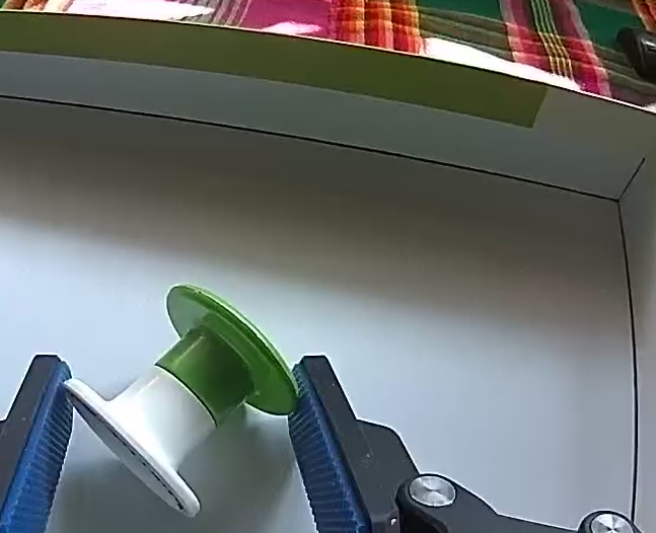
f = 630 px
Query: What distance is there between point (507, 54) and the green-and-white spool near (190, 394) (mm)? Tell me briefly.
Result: Measured in 3D, the distance from point (507, 54) to the green-and-white spool near (190, 394) is 171 mm.
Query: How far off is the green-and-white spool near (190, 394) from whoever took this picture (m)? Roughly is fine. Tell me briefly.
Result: The distance from the camera to the green-and-white spool near (190, 394) is 0.11 m.
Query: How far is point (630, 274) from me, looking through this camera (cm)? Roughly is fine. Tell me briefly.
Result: The camera sees point (630, 274) at a depth of 16 cm.
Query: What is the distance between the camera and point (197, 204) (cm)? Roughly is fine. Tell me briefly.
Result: Point (197, 204) has a depth from the camera of 16 cm.
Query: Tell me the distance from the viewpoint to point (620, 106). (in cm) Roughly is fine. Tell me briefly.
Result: Point (620, 106) sits 14 cm from the camera.
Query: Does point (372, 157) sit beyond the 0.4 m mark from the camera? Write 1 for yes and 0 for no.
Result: 0
